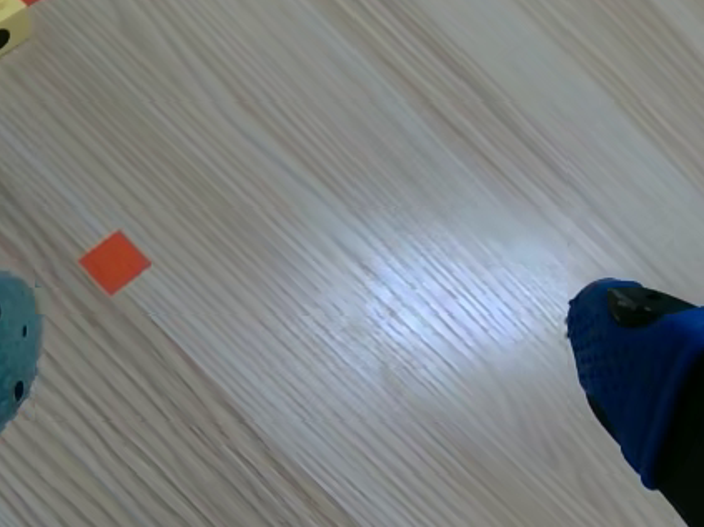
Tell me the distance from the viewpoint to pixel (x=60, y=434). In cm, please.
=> Relative to the camera, pixel (x=60, y=434) sits at a depth of 23.7 centimetres.
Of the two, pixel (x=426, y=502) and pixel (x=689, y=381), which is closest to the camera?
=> Out of pixel (x=426, y=502) and pixel (x=689, y=381), closest to the camera is pixel (x=689, y=381).
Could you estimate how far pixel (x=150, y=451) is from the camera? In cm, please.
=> The depth of pixel (x=150, y=451) is 24.4 centimetres.
